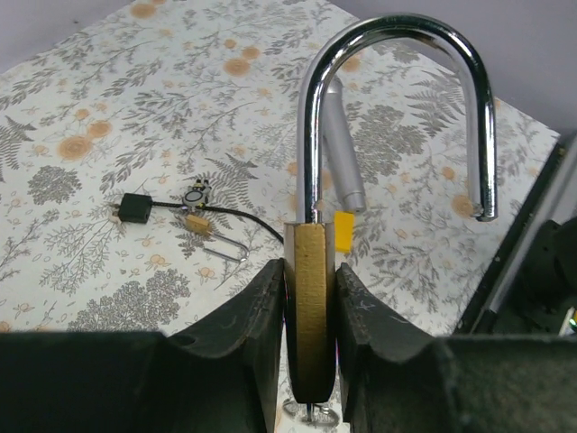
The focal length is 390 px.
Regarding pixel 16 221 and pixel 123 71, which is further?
pixel 123 71

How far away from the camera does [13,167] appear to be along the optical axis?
51.0cm

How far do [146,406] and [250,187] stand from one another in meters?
0.482

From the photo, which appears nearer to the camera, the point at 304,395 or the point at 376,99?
the point at 304,395

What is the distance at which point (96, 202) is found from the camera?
0.493 m

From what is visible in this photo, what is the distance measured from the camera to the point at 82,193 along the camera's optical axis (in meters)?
0.497

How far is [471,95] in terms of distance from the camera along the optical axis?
0.117 metres

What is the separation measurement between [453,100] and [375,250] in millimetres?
312

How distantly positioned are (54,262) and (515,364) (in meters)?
0.510

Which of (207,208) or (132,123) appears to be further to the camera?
(132,123)

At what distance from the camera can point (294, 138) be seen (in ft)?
1.829

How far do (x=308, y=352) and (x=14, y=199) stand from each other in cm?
50.9

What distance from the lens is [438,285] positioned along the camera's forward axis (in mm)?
463

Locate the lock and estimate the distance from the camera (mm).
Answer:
(309, 311), 111 mm

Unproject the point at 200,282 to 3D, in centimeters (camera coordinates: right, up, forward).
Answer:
(-10.0, -7.6, 45.1)

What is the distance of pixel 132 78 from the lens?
594mm

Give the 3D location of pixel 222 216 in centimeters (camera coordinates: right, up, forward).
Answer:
(-8.2, 0.1, 49.3)

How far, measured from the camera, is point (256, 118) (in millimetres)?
570
